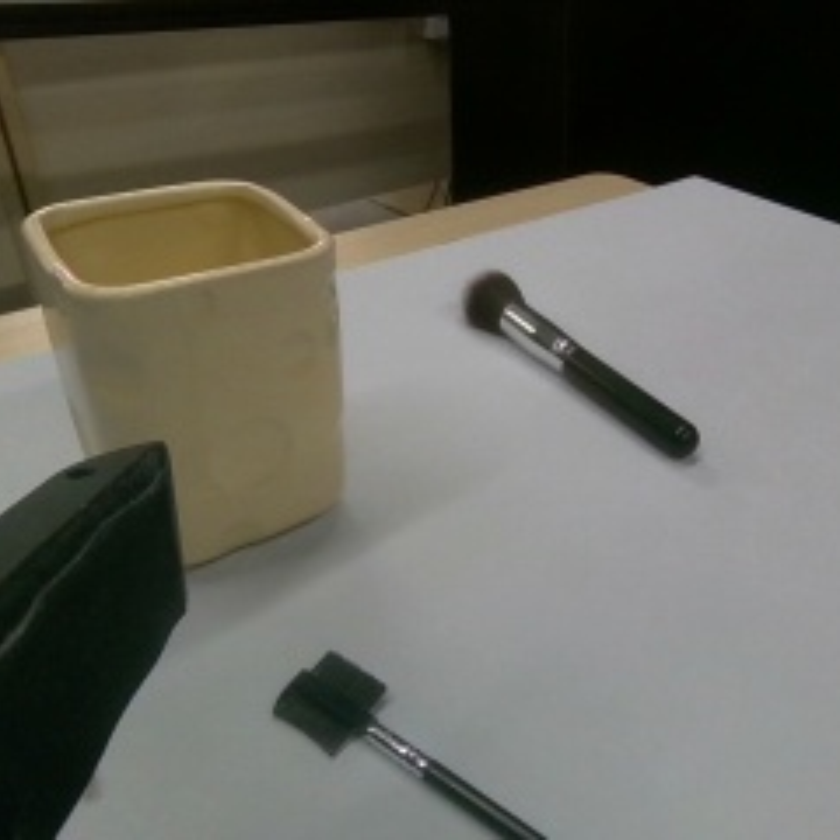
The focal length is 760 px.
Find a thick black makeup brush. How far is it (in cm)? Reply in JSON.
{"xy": [498, 309], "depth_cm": 40.5}
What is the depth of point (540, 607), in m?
0.259
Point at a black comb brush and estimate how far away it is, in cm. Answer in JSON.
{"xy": [330, 694], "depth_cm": 22.4}
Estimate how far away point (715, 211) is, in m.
0.602
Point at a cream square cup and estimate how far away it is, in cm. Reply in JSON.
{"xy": [173, 302], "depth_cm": 20.6}
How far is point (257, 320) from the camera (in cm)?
22.4
